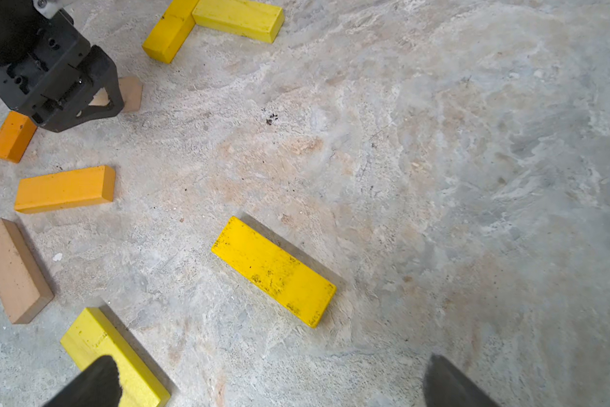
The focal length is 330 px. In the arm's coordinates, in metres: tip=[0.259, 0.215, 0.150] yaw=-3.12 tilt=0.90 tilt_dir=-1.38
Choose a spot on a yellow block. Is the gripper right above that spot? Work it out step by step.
Yellow block: at (303, 292)
Spot straight below the gripper: (310, 353)
Error right in the picture ≈ -0.001 m
Error up in the picture ≈ 0.034 m
Picture right, in the arm's axes = (cos(yaw), sin(yaw)) = (cos(-3.12), sin(-3.12)) = (-1.000, -0.022)
Picture up, in the arm's axes = (-sin(yaw), cos(yaw)) = (0.022, -1.000)
Move = error right * picture right + error up * picture up = -0.001 * (-1.000, -0.022) + 0.034 * (0.022, -1.000) = (0.002, -0.034) m
Goal = tip + move = (0.259, 0.215) + (0.002, -0.034) = (0.261, 0.181) m
Length of the move = sqrt(0.002^2 + (-0.034)^2) = 0.034 m
Lined up (within 0.02 m)? 0.034 >= 0.02, so no
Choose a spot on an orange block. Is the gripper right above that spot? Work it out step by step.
Orange block: at (17, 131)
Spot straight below the gripper: (310, 353)
Error right in the picture ≈ -0.290 m
Error up in the picture ≈ 0.186 m
Picture right, in the arm's axes = (cos(yaw), sin(yaw)) = (cos(-3.12), sin(-3.12)) = (-1.000, -0.022)
Picture up, in the arm's axes = (-sin(yaw), cos(yaw)) = (0.022, -1.000)
Move = error right * picture right + error up * picture up = -0.290 * (-1.000, -0.022) + 0.186 * (0.022, -1.000) = (0.294, -0.180) m
Goal = tip + move = (0.259, 0.215) + (0.294, -0.180) = (0.553, 0.035) m
Length of the move = sqrt(0.294^2 + (-0.180)^2) = 0.345 m
Lined up (within 0.02 m)? 0.345 >= 0.02, so no
